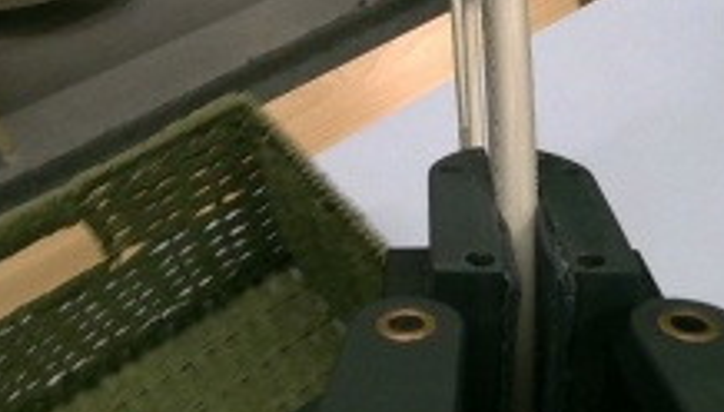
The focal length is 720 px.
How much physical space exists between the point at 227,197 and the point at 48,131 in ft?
4.160

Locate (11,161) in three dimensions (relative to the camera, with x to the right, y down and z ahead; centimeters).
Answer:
(-67.4, -8.9, 145.7)

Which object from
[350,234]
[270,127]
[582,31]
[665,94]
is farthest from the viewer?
[582,31]

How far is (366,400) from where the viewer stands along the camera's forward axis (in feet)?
0.204

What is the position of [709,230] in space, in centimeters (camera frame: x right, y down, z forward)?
(20.6, 1.5, 41.1)

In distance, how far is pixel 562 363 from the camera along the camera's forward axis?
0.081m

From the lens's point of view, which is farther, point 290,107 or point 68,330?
point 290,107

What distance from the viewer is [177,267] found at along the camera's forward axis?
0.389 metres

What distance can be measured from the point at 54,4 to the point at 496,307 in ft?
6.545

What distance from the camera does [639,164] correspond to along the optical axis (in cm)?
45.4

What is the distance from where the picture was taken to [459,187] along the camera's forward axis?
0.100 meters

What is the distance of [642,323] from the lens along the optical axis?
0.071m

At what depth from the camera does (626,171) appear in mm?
451

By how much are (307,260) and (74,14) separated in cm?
163.8

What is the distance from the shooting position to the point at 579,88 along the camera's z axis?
0.511 metres

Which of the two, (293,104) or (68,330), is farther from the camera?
(293,104)

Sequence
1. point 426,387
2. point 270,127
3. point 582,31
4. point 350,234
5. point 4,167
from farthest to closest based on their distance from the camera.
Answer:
point 4,167, point 582,31, point 270,127, point 350,234, point 426,387

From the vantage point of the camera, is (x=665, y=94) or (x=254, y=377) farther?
(x=665, y=94)

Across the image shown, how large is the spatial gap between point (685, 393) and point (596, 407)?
2.2cm

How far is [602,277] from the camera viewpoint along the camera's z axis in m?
0.078

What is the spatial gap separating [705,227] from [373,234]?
0.782 feet

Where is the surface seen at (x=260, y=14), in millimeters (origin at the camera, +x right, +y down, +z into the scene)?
(-236, -454, 1717)
